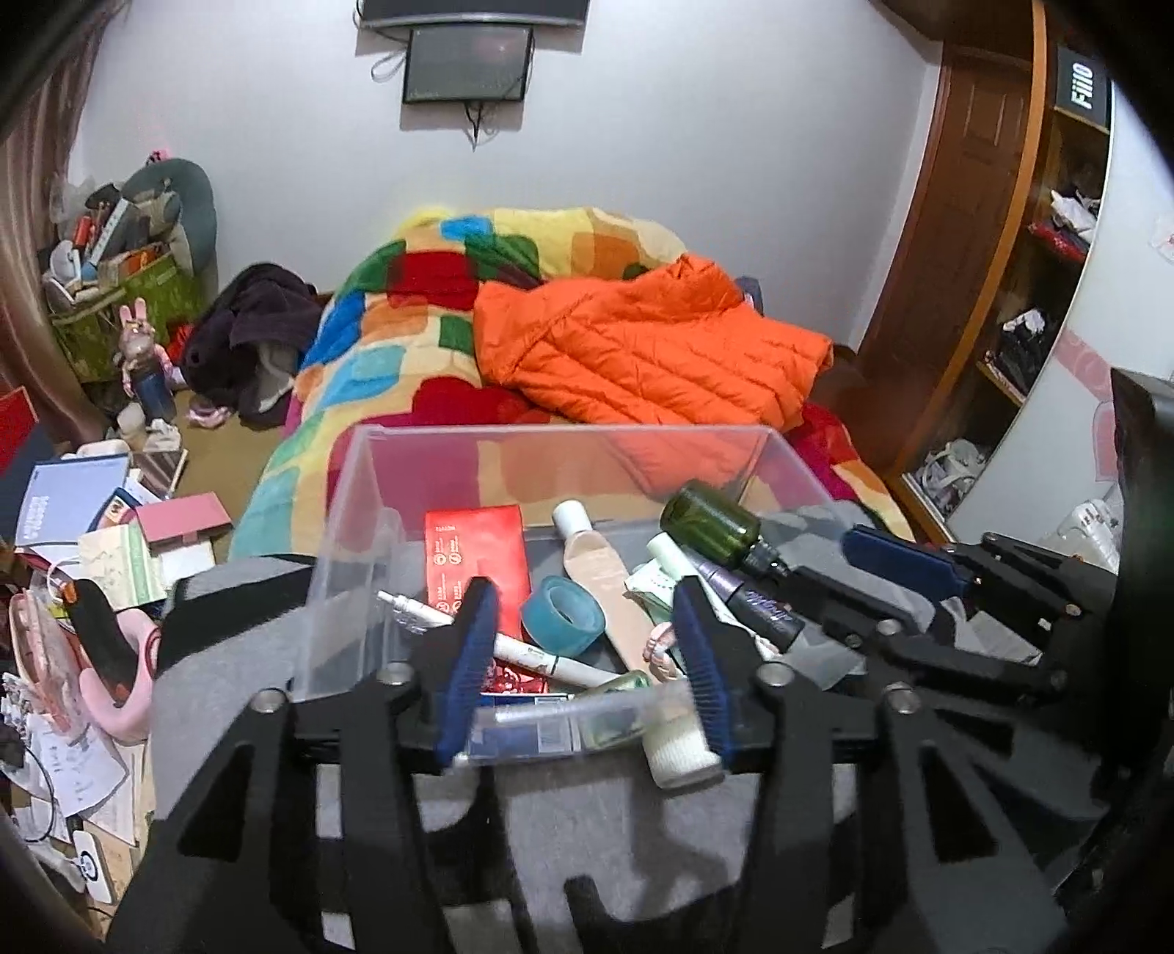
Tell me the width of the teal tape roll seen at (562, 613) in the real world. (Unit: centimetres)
3.8 centimetres
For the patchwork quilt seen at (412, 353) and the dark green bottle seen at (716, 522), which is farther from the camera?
the patchwork quilt
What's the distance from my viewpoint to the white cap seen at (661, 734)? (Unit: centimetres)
16.1 centimetres
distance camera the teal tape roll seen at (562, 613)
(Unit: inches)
8.4 inches
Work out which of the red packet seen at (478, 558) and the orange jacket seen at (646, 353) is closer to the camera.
the red packet
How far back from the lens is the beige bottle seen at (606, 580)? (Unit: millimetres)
244 millimetres
